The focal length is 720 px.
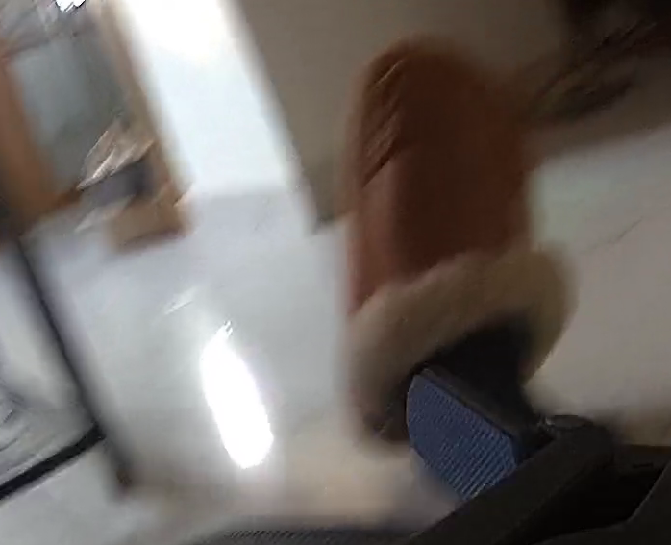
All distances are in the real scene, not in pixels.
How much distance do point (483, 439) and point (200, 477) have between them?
488 millimetres

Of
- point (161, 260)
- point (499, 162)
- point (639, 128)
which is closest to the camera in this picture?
point (499, 162)

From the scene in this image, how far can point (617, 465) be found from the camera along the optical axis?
8.8 cm

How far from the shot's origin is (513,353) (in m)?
0.392

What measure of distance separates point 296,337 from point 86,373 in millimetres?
298

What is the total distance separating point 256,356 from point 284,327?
64 mm

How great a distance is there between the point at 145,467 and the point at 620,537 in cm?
58.3

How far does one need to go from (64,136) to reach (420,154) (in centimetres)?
256.0

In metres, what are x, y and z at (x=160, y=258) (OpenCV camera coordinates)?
(-0.354, -0.028, 1.423)

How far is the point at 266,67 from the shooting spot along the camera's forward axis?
45.62 inches

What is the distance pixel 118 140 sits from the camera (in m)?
1.536

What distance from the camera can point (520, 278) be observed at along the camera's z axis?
0.383 meters

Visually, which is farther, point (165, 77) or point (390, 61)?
point (165, 77)

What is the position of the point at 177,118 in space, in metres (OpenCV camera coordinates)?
(-0.308, -0.303, 1.363)

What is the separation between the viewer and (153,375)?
0.805 metres

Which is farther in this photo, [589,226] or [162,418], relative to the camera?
[589,226]

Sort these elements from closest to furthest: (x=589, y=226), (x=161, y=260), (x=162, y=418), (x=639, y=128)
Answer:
(x=162, y=418) → (x=589, y=226) → (x=639, y=128) → (x=161, y=260)

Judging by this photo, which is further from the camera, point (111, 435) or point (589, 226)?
point (589, 226)

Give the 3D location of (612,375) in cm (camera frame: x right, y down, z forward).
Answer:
(21.1, 7.9, 50.8)

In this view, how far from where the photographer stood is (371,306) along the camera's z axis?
0.398 meters

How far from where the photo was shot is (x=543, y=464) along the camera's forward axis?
84mm

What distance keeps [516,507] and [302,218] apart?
1.160 m

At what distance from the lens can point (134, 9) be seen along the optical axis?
1299mm
